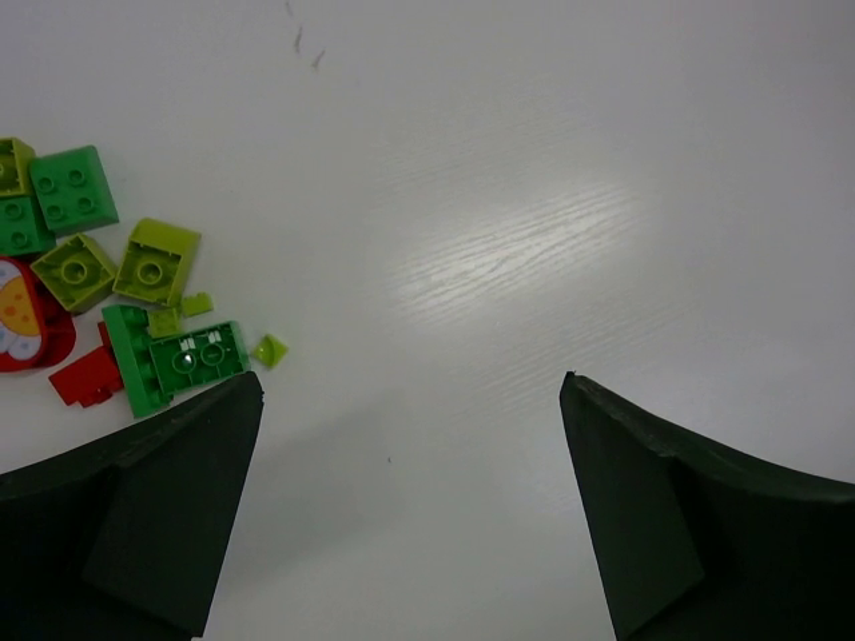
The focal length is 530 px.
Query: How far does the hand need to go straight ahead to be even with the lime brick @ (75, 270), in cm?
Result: Something like 13.2 cm.
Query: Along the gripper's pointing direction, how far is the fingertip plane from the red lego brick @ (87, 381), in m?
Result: Looks like 0.074 m.
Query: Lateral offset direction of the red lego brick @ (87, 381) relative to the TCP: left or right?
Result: Left, that's it.
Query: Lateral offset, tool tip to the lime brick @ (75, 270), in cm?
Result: From here, 19.6 cm left.
